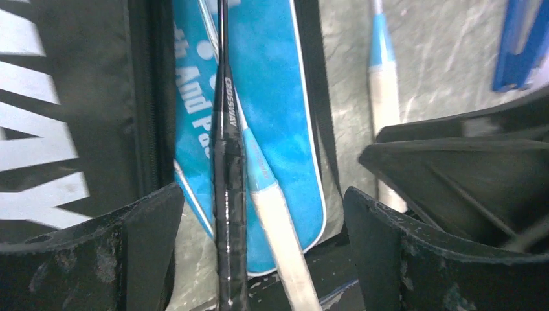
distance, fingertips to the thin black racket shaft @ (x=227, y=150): 0.056 m
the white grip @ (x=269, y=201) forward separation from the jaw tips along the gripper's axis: 0.031 m
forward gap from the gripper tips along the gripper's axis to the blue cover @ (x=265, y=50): 0.121 m
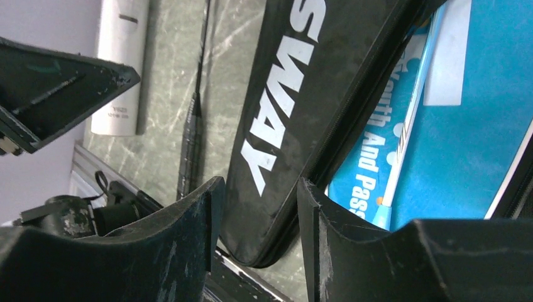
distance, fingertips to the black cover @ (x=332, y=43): 0.150 m
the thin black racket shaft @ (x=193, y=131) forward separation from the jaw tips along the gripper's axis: 0.178 m
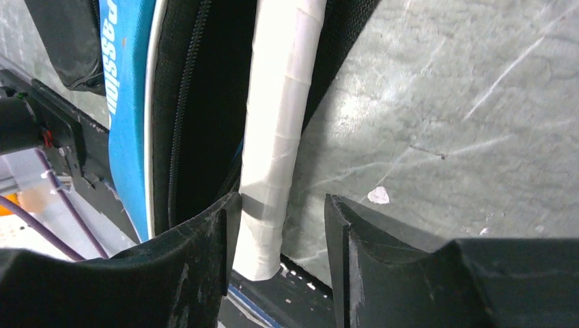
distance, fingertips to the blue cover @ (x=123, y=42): 0.112 m
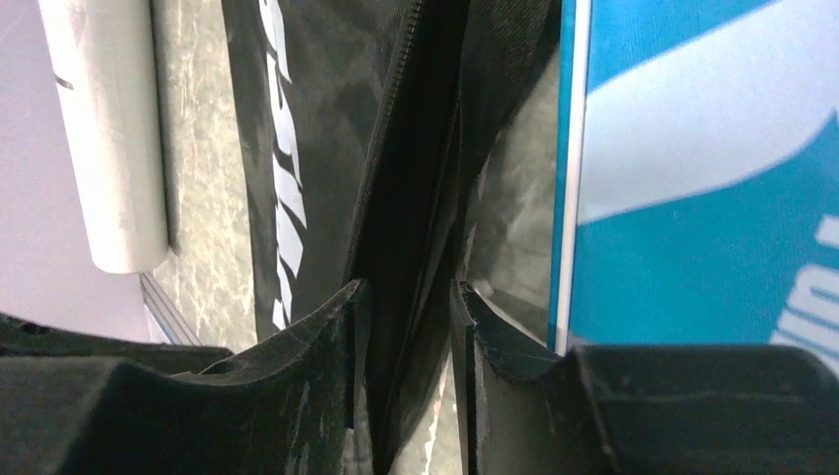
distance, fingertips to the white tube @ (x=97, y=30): 0.312 m
